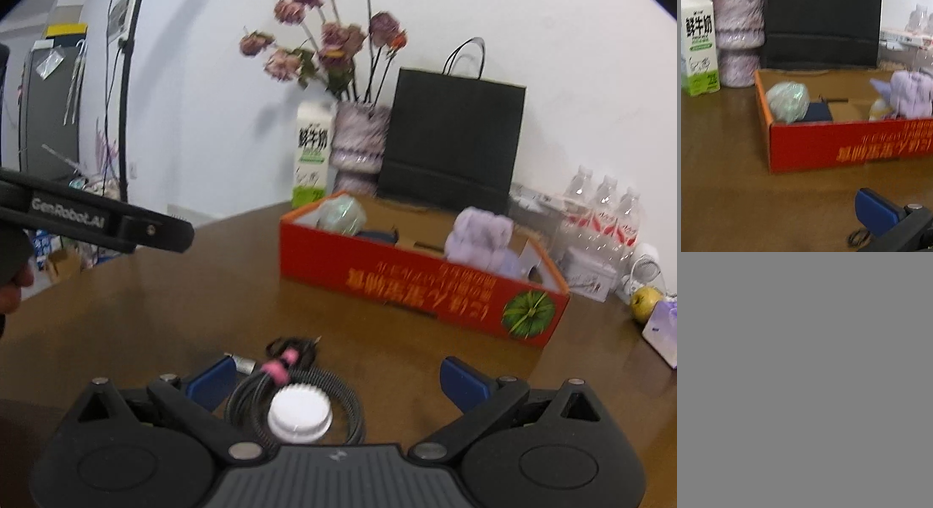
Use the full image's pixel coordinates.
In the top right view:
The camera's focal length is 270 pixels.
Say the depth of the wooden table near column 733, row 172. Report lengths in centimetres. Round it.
~35 cm.
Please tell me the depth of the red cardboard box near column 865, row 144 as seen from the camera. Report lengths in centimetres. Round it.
~36 cm.
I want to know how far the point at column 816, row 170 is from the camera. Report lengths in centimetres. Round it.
~36 cm.
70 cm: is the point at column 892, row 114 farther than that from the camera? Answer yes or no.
No.
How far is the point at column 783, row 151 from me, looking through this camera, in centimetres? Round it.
~33 cm.
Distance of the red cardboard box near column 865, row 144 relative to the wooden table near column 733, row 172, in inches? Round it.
~7 in.
